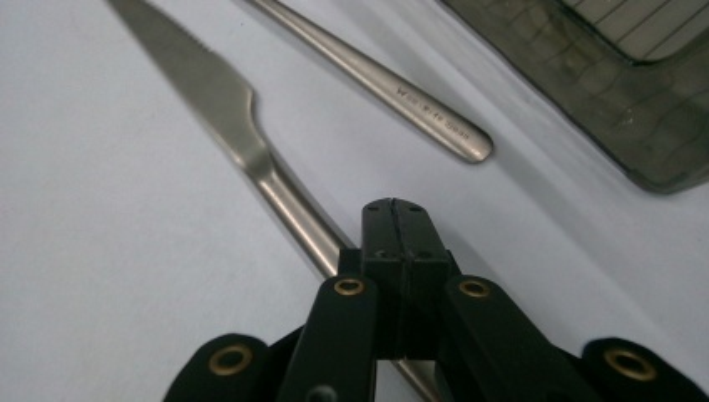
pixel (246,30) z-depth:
14.1 centimetres
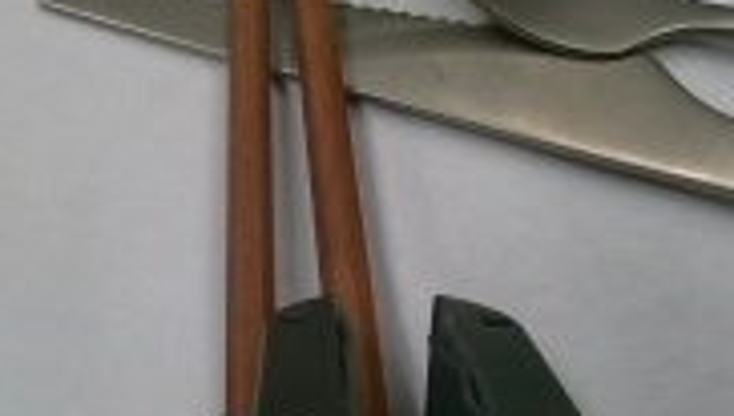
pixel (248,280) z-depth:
11.8 centimetres
